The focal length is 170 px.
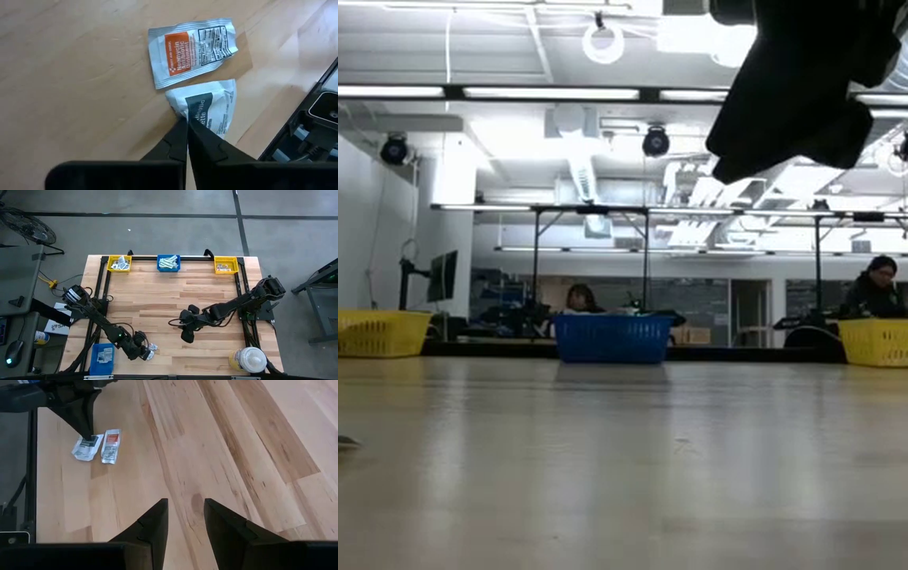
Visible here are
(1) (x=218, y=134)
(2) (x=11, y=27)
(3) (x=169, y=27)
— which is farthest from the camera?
(1) (x=218, y=134)

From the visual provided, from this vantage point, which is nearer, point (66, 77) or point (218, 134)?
point (66, 77)

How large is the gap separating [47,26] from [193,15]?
0.068 m

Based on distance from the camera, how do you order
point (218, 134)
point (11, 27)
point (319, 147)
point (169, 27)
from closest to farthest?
1. point (11, 27)
2. point (169, 27)
3. point (218, 134)
4. point (319, 147)

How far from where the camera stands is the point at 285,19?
0.464 feet

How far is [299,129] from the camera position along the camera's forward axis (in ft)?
0.664

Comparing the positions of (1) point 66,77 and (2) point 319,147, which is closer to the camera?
(1) point 66,77

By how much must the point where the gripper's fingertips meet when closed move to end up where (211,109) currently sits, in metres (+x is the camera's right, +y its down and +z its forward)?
(0.018, -0.010, 0.005)

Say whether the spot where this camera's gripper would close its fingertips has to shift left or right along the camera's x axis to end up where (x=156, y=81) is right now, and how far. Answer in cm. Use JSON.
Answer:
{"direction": "left", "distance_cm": 1.8}

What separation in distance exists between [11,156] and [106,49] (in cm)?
5.6

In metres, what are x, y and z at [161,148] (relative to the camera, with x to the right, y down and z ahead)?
(-0.003, 0.020, 0.064)

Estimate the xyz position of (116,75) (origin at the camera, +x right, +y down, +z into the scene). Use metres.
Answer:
(-0.025, -0.010, 0.080)

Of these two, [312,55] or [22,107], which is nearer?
[22,107]

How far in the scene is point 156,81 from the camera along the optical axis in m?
0.090

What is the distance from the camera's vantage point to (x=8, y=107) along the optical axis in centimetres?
6.2

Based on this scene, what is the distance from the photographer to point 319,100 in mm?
207

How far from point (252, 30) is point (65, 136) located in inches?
5.21

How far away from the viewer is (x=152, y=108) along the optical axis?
9.5 centimetres

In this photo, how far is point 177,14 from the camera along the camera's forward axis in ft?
0.288

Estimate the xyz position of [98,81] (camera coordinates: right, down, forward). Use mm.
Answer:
(-32, -6, 76)

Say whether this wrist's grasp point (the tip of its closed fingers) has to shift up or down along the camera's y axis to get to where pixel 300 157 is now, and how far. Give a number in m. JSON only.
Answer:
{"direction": "down", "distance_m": 0.050}

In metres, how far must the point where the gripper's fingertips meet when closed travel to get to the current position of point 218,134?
0.031

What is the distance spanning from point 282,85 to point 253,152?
74 millimetres

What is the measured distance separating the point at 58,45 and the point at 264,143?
0.200 metres

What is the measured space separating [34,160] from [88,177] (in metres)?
0.055

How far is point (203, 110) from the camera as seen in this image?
11.0 cm

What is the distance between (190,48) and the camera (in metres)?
0.095
